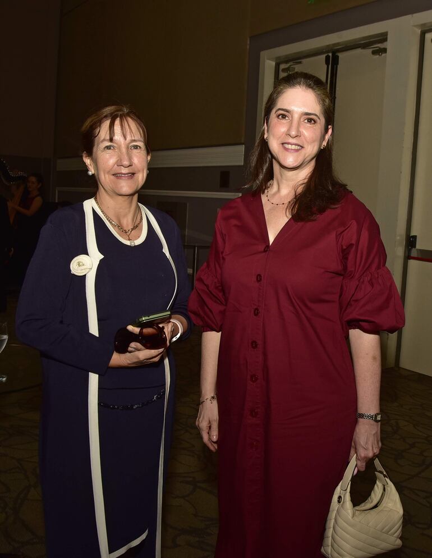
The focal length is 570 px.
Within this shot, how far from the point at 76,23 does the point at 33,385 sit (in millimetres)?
8501

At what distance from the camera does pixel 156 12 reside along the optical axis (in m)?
7.13

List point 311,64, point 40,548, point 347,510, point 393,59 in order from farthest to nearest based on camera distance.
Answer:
1. point 311,64
2. point 393,59
3. point 40,548
4. point 347,510

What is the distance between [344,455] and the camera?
5.24 feet

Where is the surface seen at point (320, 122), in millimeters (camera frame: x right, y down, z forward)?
(305, -456, 1656)

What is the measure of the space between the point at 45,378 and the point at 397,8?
13.7 ft

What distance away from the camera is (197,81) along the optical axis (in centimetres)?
655

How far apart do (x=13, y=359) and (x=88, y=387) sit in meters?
1.34

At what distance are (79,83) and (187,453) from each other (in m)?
7.66

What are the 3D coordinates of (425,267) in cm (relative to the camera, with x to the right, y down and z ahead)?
(172, -9, 466)

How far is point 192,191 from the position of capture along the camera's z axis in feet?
22.0

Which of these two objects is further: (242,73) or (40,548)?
(242,73)

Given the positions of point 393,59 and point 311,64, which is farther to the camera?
point 311,64

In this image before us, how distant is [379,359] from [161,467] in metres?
0.73

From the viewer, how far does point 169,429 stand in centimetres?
175

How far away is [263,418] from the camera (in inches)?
63.7

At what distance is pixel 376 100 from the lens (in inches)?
192

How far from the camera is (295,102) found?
1635mm

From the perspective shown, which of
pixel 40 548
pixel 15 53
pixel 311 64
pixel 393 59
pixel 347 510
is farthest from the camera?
pixel 15 53

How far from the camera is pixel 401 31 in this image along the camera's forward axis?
4.42 meters

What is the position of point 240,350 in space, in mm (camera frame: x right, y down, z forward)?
(71, 207, 1642)

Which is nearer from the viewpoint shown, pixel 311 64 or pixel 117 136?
pixel 117 136

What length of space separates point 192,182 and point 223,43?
1562 mm
